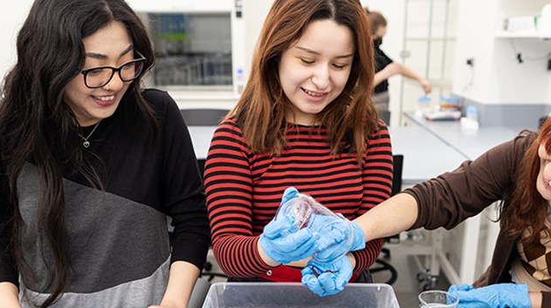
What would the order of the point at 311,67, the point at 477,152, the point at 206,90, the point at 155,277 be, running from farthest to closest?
the point at 206,90 > the point at 477,152 > the point at 155,277 > the point at 311,67

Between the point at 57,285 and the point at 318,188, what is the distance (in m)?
0.61

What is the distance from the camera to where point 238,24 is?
4566mm

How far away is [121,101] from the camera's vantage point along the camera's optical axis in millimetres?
1230

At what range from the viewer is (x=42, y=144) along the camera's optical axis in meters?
1.09

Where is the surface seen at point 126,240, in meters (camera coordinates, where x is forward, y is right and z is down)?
(1.20, -0.35, 0.21)

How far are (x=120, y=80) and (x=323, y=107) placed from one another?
17.0 inches

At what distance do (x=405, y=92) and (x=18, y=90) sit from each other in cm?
459

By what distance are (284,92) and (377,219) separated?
34cm

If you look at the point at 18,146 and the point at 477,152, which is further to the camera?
the point at 477,152

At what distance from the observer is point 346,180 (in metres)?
1.13

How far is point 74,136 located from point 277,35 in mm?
509

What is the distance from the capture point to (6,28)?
5.12 m

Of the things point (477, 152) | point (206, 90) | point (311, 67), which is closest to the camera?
point (311, 67)

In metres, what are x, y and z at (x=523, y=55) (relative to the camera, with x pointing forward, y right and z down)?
(3.25, 1.66, -0.65)

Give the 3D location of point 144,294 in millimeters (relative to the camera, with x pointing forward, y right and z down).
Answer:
(1234, -323, 349)

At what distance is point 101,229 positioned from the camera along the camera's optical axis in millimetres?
1183

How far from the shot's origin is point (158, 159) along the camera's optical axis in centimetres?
122

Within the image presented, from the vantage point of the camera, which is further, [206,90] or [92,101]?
[206,90]

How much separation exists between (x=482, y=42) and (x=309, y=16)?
2.81 metres

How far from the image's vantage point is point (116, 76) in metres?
1.07

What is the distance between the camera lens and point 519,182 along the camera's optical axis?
1.06 meters
